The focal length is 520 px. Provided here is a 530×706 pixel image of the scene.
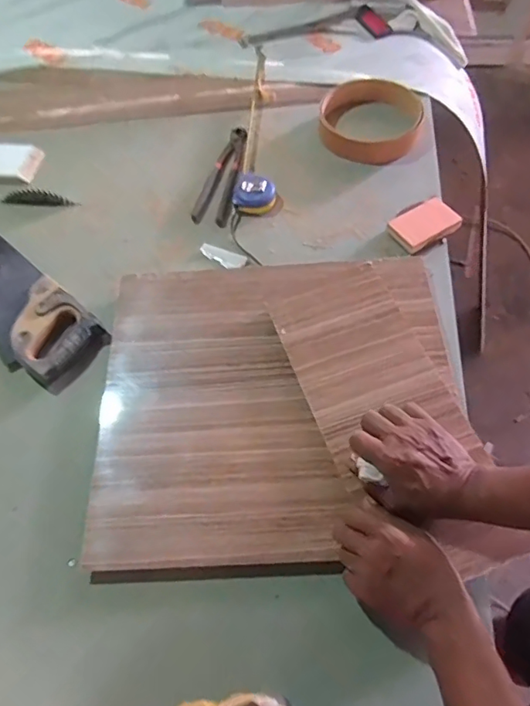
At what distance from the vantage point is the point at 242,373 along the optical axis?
67.8 cm

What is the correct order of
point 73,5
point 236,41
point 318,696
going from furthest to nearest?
1. point 73,5
2. point 236,41
3. point 318,696

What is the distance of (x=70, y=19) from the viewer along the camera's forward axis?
131.2cm

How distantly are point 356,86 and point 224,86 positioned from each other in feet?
0.922

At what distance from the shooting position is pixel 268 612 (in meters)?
0.545

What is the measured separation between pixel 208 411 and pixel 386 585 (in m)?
0.291

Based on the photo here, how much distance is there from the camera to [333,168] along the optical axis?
0.897 metres

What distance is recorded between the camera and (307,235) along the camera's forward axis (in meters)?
0.821

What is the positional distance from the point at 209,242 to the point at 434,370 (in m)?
0.400

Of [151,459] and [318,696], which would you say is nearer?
[318,696]

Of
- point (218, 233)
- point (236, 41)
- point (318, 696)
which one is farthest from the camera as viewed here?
point (236, 41)

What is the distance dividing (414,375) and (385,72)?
0.768 m

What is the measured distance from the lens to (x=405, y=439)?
1.736 ft

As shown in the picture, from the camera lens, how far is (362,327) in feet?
2.227

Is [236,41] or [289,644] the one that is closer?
[289,644]

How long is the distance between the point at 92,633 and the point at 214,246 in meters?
0.547

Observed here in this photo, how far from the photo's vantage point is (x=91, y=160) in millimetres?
952

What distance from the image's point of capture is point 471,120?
1086mm

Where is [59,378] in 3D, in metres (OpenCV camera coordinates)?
(-0.280, 0.035, 0.700)

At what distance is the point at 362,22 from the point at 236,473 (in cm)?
102.8

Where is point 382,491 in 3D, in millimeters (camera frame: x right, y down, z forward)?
(120, 142, 528)

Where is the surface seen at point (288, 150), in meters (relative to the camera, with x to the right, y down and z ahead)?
(0.042, -0.360, 0.914)
